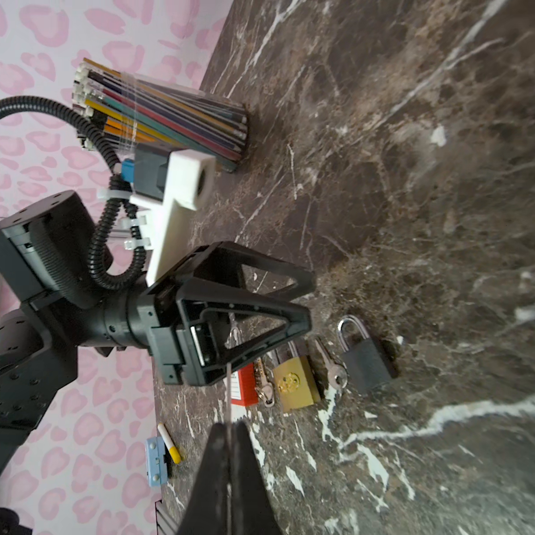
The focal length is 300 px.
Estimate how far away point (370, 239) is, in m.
0.218
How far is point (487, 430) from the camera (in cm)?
15.6
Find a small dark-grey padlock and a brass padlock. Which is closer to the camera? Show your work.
Small dark-grey padlock: at (370, 366), depth ≈ 20.6 cm
Brass padlock: at (293, 374), depth ≈ 27.0 cm
Comparison: 20.6 < 27.0
Closer: small dark-grey padlock
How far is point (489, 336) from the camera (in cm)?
15.5
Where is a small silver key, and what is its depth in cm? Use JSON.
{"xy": [337, 376], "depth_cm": 24.3}
